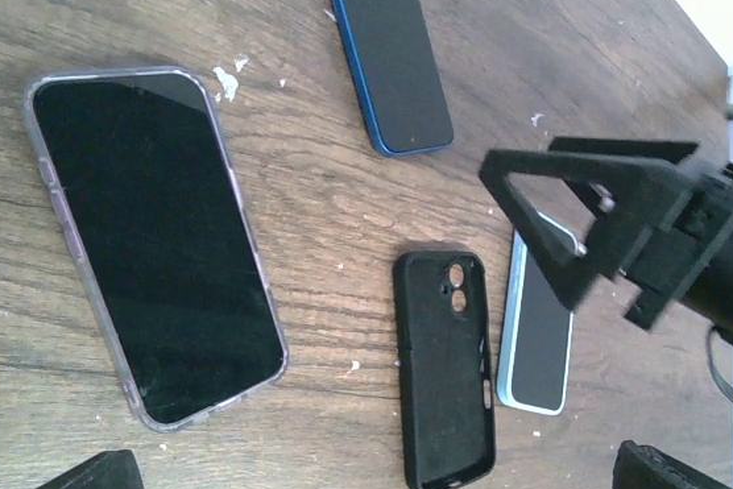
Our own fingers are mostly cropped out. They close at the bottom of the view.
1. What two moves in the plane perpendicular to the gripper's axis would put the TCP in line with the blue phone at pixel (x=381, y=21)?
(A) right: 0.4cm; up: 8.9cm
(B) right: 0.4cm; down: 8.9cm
(A)
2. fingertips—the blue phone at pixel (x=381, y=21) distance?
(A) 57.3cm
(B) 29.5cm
(B)
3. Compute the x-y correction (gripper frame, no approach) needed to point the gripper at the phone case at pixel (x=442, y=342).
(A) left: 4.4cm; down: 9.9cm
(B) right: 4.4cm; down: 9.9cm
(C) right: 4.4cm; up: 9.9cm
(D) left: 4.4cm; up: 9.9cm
(B)
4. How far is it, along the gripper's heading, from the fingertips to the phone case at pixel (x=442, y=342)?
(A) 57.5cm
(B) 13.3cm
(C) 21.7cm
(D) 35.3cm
(C)
